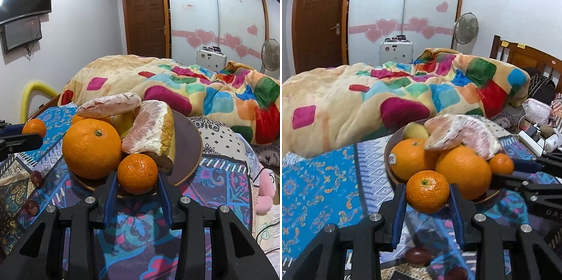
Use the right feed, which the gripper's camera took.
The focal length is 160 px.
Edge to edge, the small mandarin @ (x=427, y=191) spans 32 mm.
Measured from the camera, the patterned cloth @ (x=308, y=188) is 180 mm away.
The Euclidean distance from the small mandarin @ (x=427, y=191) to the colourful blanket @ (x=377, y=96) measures 388 mm.
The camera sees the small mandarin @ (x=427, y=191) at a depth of 107 mm.
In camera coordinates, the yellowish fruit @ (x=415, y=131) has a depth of 240 mm.
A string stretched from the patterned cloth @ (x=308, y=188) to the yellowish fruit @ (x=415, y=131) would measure 194 mm.
